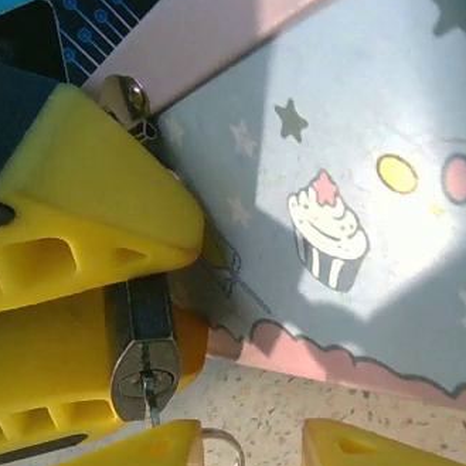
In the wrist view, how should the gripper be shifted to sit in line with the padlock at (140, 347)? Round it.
left: 0.02 m / up: 0.01 m
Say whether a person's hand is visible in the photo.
No, none visible.
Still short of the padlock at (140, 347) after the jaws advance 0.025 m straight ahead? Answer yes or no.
no
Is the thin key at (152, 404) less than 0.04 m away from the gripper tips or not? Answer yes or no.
yes
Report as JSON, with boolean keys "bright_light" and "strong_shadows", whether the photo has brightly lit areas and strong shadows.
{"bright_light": true, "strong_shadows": true}
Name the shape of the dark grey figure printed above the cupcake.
A five-pointed star
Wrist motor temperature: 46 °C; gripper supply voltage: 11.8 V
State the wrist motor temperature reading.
The wrist motor temperature is 46 °C.
